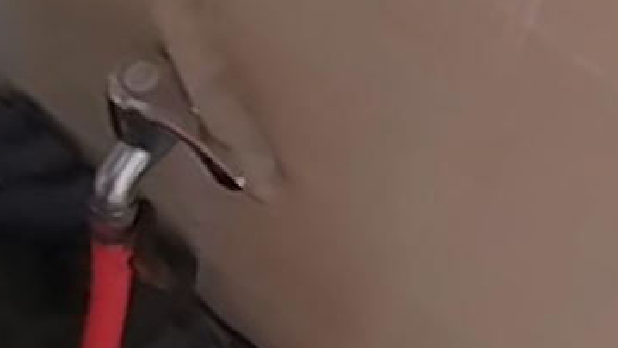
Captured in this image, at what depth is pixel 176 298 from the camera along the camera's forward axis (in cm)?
62.4

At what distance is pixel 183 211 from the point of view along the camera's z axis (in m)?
0.624

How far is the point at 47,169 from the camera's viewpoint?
0.641 m

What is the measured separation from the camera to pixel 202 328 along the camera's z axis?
0.702 metres

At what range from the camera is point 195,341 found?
2.293 feet

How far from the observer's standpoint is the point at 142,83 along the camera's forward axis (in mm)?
445

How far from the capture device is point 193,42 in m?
0.385

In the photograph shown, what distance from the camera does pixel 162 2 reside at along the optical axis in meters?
0.366

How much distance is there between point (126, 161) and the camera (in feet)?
1.555
